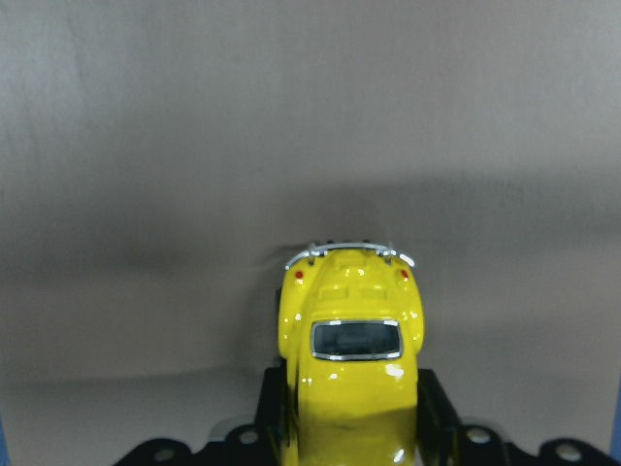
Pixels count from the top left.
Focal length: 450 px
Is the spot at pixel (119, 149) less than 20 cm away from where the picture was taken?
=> yes
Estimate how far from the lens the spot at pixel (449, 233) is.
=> 16 cm
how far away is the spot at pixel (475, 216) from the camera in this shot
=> 16 cm
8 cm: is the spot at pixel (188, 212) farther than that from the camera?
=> yes
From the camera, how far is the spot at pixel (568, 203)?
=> 16 cm
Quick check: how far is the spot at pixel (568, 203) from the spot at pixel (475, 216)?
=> 3 cm
